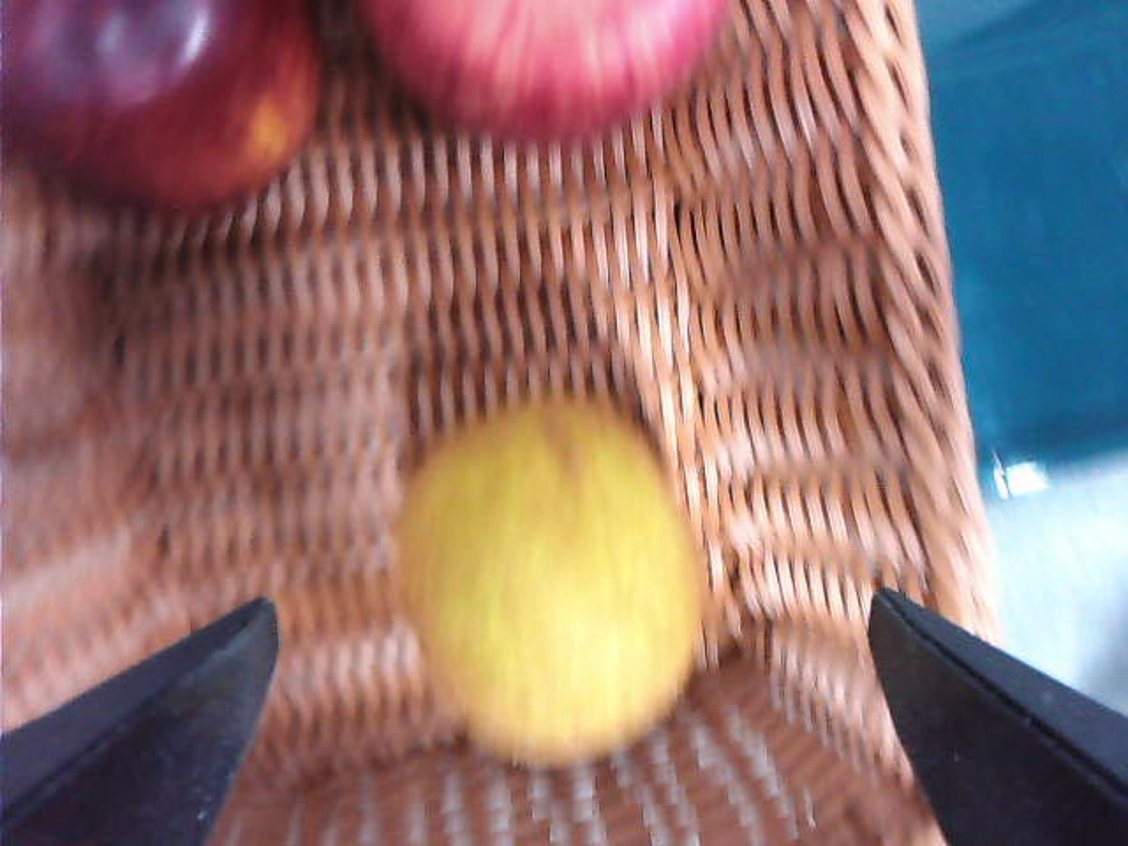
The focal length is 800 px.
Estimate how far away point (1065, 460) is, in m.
0.217
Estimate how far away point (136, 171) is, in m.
0.133
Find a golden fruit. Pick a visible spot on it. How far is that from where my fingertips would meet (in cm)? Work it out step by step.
Where the fingertips would meet: pixel (583, 616), depth ≈ 12.3 cm
Golden fruit: pixel (550, 584), depth ≈ 14.6 cm
Ahead = object depth - fingertip depth = 14.6 - 12.3 = 2.3 cm
Right of the fingertips ≈ -0.6 cm
Down from the fingertips ≈ 0.0 cm
Distance = √(ahead² + right² + down²) = √(2.3² + (-0.6)² + 0.0²) = 2.4 cm
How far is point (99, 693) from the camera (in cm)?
9.2
